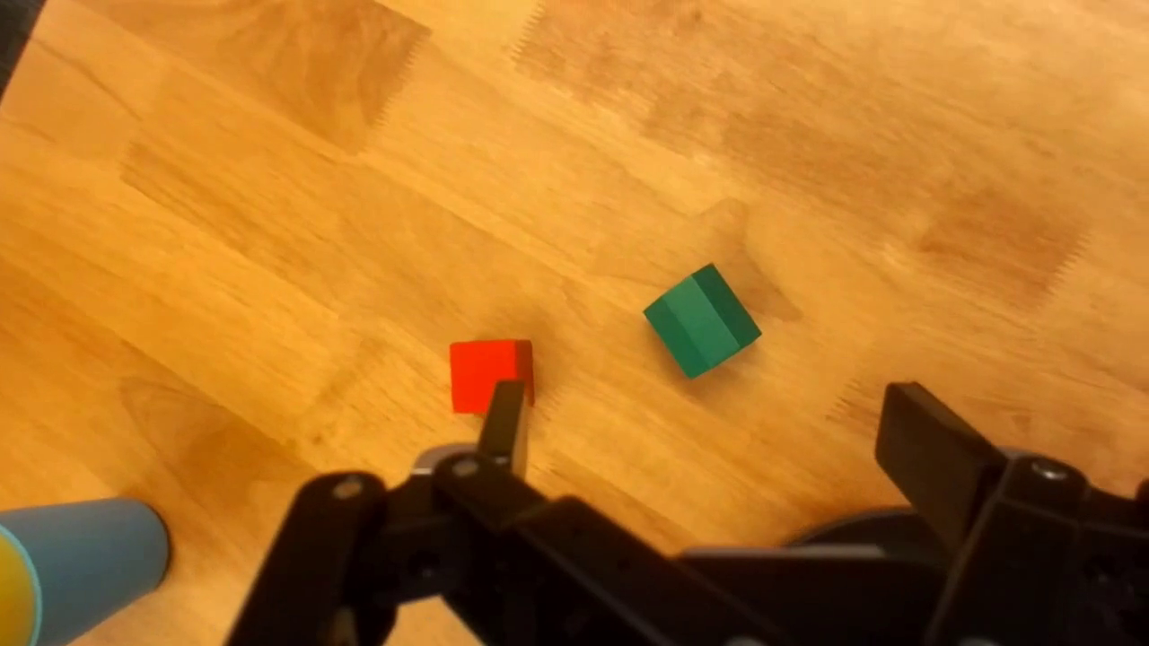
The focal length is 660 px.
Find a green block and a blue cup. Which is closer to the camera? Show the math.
Green block: pixel (703, 321), depth ≈ 27.7 cm
Blue cup: pixel (100, 562), depth ≈ 32.0 cm
Comparison: 27.7 < 32.0
Answer: green block
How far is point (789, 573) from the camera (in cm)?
9.2
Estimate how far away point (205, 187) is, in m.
0.368
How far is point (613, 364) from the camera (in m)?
0.323
